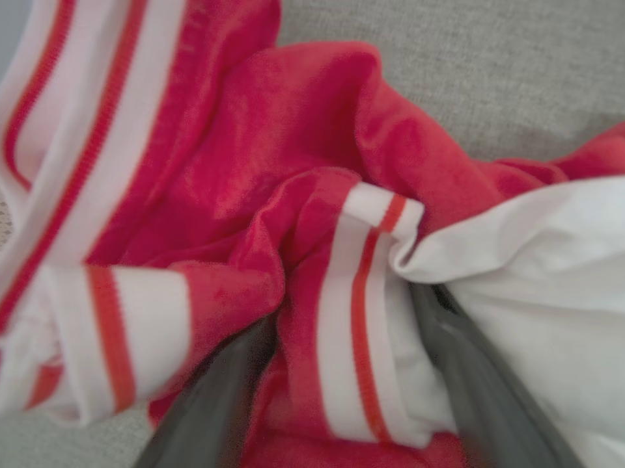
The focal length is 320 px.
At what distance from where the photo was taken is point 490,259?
3.00 inches

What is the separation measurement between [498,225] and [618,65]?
0.328 ft

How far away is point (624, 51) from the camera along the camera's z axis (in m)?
0.105

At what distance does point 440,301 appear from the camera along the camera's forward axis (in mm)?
84

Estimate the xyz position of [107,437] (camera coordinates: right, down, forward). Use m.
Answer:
(-0.081, 0.081, 0.134)

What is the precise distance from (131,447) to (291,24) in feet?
0.609

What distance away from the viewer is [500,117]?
112 millimetres

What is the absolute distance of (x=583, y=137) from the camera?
0.335ft

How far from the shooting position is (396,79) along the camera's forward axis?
4.90 inches

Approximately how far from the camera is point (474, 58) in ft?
0.388

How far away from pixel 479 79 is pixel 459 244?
0.258 ft

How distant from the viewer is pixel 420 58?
0.405 ft

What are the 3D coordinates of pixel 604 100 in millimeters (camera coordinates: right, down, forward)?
(108, -50, 104)

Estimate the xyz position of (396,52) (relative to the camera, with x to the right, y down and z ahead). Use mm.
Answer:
(34, -75, 126)

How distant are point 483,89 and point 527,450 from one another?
117 mm

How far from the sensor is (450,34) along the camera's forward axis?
0.122 metres
